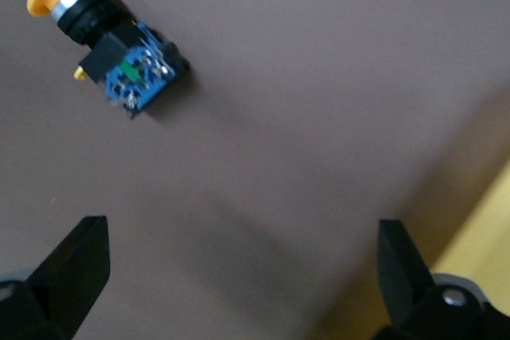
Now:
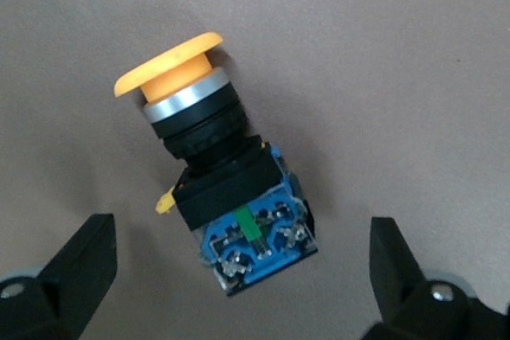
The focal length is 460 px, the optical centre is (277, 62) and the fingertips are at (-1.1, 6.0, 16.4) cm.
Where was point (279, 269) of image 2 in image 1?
[157, 95]
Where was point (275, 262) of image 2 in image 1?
[152, 91]
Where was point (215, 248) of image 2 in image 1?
[116, 91]
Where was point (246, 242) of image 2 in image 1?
[132, 82]
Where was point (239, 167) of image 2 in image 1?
[113, 36]
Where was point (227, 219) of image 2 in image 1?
[116, 71]
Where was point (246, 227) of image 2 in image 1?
[129, 73]
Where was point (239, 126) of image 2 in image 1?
[110, 13]
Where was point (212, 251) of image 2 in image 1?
[114, 94]
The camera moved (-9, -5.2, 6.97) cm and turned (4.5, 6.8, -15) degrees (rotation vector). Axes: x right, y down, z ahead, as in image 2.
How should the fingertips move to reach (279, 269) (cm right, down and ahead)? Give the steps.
Match in image 1: (157, 95)
Lens distortion: small
With the camera's turn undone = (157, 95) rotated by (-4.5, -6.8, 15) degrees = (87, 92)
Disparity in x = 87 - 279 = -192 px
Pixels from centre = 87 - 277 = -190 px
Depth = (focal length * move right - pixels from centre * move ahead) / disparity = (460 * (-9) - (-190) * 6.97) / (-192) = (-4140 - (-1324.3)) / (-192) = -2815.7 / (-192) = 14.7 cm
Right of the camera = (x - centre x) * depth / focal length = (279 - 277) * 14.7 / 460 = 0.1 cm
Down from the camera = (y - centre y) * depth / focal length = (269 - 62) * 14.7 / 460 = 6.6 cm
From the fingertips = (right, down, depth) - fingertips = (0.1, 6.6, 14.7) - (-1.1, 6.0, 16.4) = (1.2, 0.6, -1.7) cm
Between the fingers? yes
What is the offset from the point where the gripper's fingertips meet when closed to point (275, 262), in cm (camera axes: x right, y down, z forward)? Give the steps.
Match in image 1: (152, 91)
Lens distortion: small
With the camera's turn undone = (152, 91) rotated by (-4.5, -6.8, 15) degrees = (83, 87)
Disparity in x = 83 - 275 = -192 px
Pixels from centre = 83 - 277 = -194 px
Depth = (focal length * move right - pixels from centre * move ahead) / disparity = (460 * (-9) - (-194) * 6.97) / (-192) = (-4140 - (-1352.18)) / (-192) = -2787.82 / (-192) = 14.5 cm
Right of the camera = (x - centre x) * depth / focal length = (275 - 277) * 14.5 / 460 = -0.1 cm
Down from the camera = (y - centre y) * depth / focal length = (262 - 62) * 14.5 / 460 = 6.3 cm
From the fingertips = (right, down, depth) - fingertips = (-0.1, 6.3, 14.5) - (-1.1, 6.0, 16.4) = (1.0, 0.3, -1.9) cm
Between the fingers? yes
